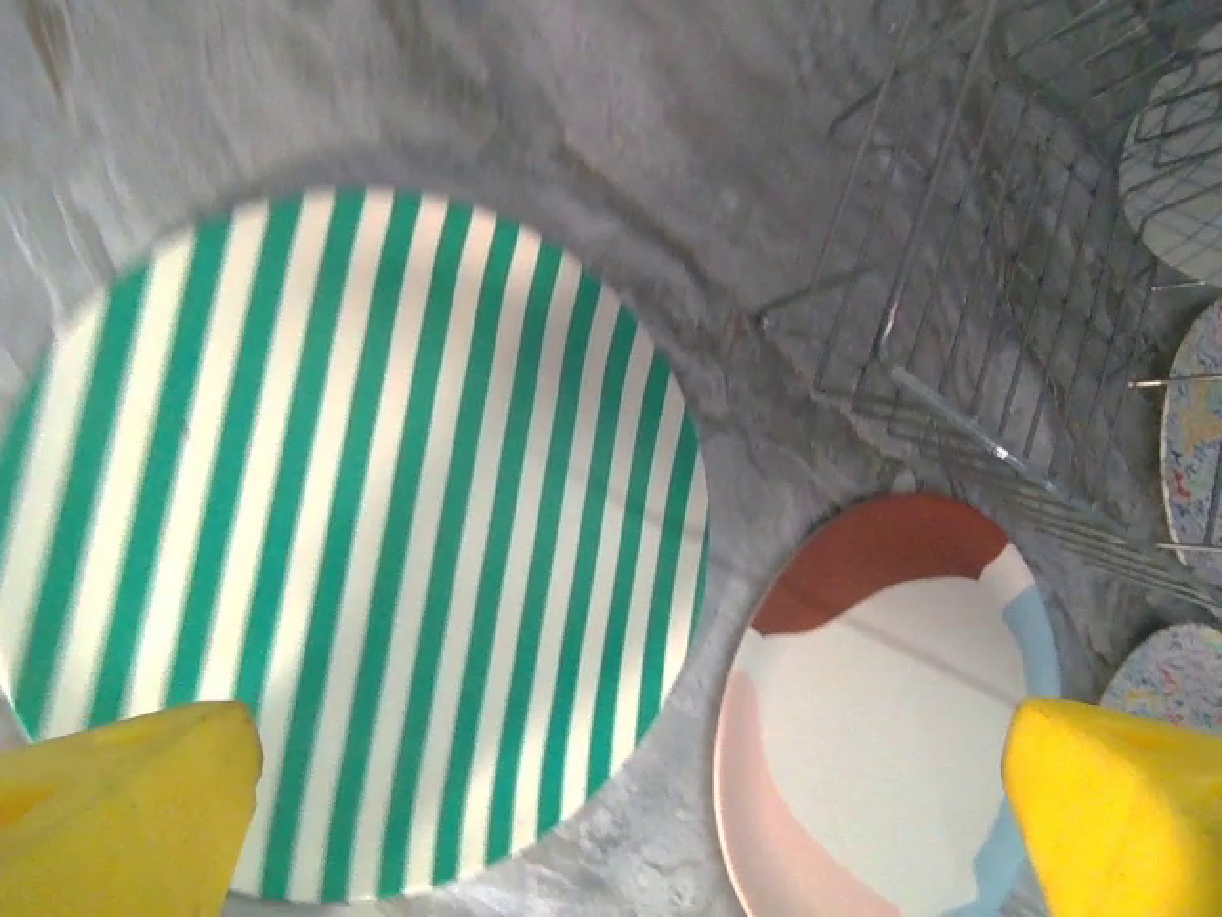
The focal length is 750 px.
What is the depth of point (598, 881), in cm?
31.3
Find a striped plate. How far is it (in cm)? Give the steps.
Location: (354, 472)
Edge pixels: (74, 325), (633, 747)
Apparent span = sqrt((633 - 74)**2 + (747 - 325)**2) = 700 px
Actual span ~ 25.3 cm
Depth = focal length * actual span / apparent span = 750 * 25.3 / 700 = 27.1 cm
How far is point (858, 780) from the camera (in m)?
0.382
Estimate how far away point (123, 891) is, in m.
0.071
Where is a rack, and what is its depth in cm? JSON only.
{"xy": [990, 310], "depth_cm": 44.1}
